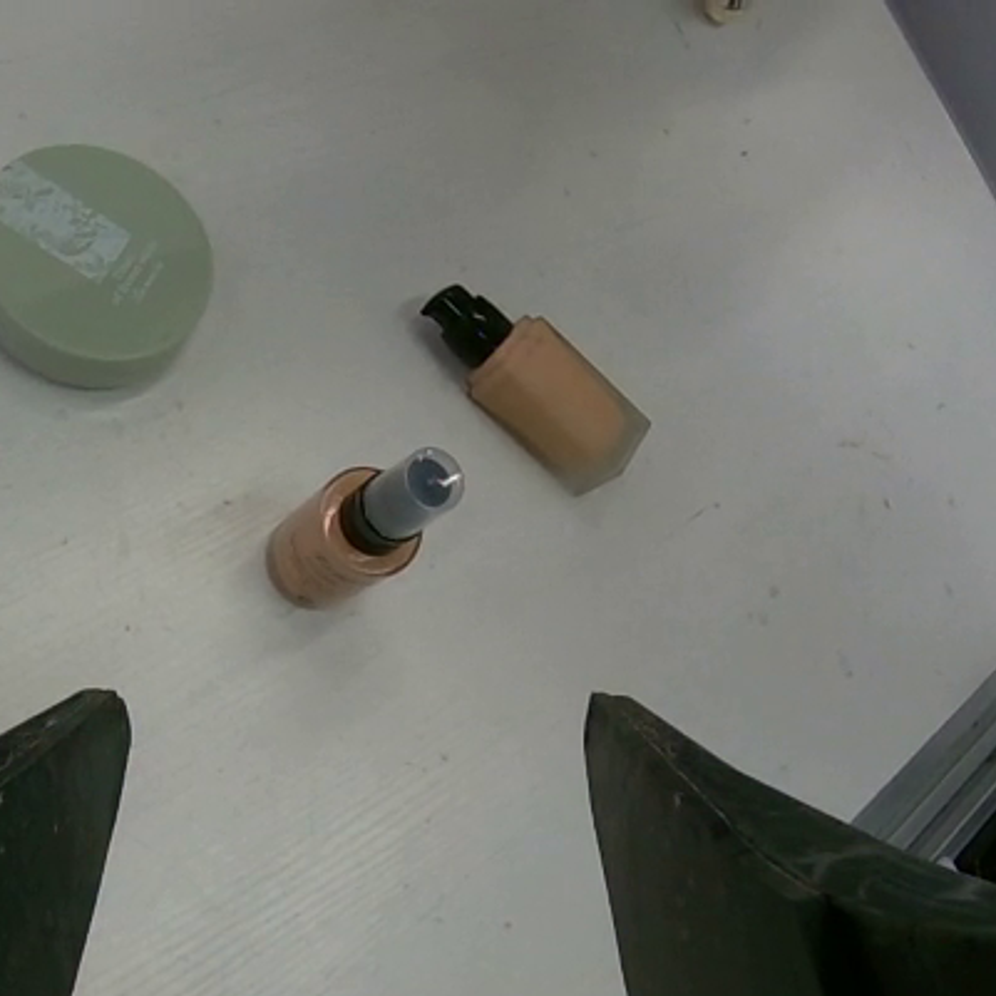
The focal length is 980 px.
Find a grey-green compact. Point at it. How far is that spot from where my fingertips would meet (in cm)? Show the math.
Where the fingertips would meet: at (351, 715), depth ≈ 14.9 cm
Grey-green compact: at (88, 247), depth ≈ 31.2 cm
Forward = object depth - fingertip depth = 31.2 - 14.9 = 16.3 cm
Right of the fingertips ≈ -9.1 cm
Down from the fingertips ≈ -13.2 cm
Distance = √(forward² + right² + down²) = √(16.3² + (-9.1)² + (-13.2)²) = 22.9 cm
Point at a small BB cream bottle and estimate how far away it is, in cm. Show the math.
Pixel: (535, 383)
Edges: (441, 294), (622, 467)
Apparent size = √((622 - 441)² + (467 - 294)²) = 250 px
Real size ≈ 9.9 cm
Depth = focal length × real size / apparent size = 980 × 9.9 / 250 = 38.8 cm
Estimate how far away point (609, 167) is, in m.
0.461
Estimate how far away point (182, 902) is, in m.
0.312
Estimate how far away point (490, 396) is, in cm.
38.7
